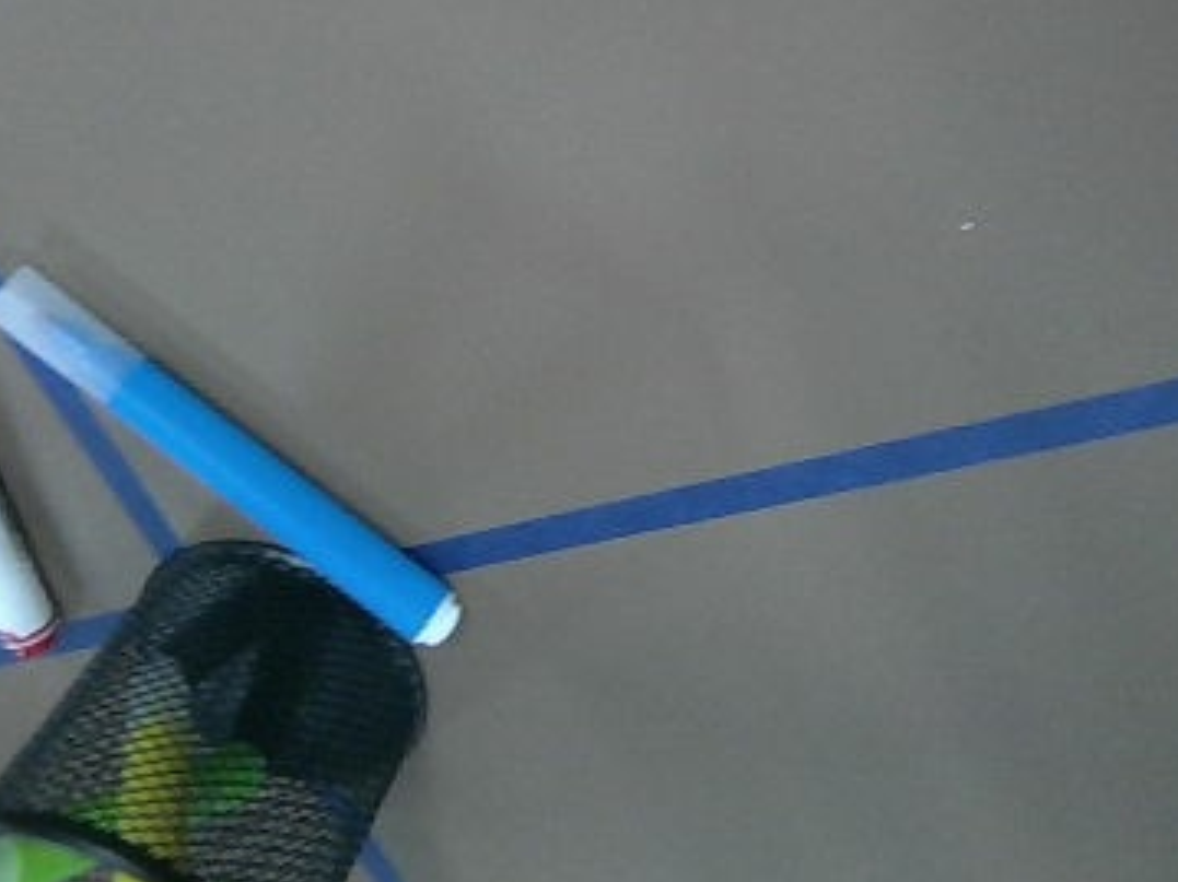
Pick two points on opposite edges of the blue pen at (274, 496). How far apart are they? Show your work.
Actual span: about 13.4 cm
Opposite edges: (1, 287), (452, 632)
Span in the image = sqrt((452 - 1)^2 + (632 - 287)^2) = 568 px
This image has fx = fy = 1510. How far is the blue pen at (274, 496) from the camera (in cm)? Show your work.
Distance from the camera = focal length * actual span / span in the image = 1510 * 13.4 / 568 = 35.6 cm
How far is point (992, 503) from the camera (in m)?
0.318
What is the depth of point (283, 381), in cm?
35.7
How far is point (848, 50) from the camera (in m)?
0.281
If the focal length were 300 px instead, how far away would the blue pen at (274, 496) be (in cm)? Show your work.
Distance from the camera = focal length * actual span / span in the image = 300 * 13.4 / 568 = 7.1 cm
